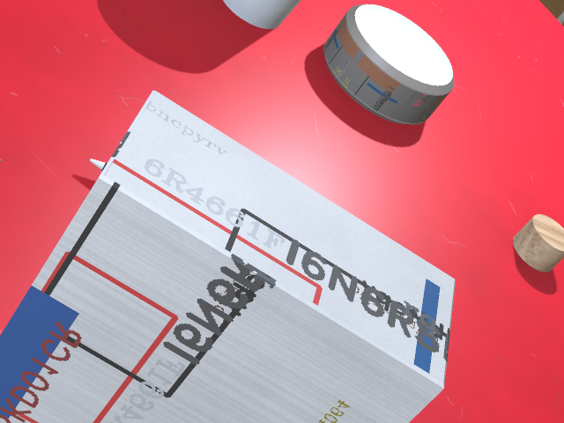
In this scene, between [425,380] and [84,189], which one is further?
[84,189]

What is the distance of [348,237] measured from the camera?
0.274m

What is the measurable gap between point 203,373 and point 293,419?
0.024m

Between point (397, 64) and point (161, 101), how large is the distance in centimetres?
44.9

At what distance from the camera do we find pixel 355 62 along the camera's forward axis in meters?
0.706

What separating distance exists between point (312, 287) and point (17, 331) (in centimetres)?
7.3

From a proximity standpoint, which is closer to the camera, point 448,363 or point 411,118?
point 448,363

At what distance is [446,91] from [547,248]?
0.121m

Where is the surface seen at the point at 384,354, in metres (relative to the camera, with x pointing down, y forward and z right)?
(0.032, 0.252, 0.023)

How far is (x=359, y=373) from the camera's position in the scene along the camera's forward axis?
0.257m

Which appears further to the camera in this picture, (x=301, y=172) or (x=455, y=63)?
(x=455, y=63)

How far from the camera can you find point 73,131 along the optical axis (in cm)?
54.5

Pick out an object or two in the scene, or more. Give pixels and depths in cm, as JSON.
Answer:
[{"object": "can", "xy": [389, 64], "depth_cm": 69.9}]

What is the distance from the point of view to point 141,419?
27.8cm

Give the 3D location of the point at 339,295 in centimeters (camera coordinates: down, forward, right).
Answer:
(1.9, 25.6, 1.3)

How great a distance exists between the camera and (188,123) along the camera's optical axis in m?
0.271

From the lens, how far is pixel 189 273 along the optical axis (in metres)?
0.250

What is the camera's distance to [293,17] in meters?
0.753
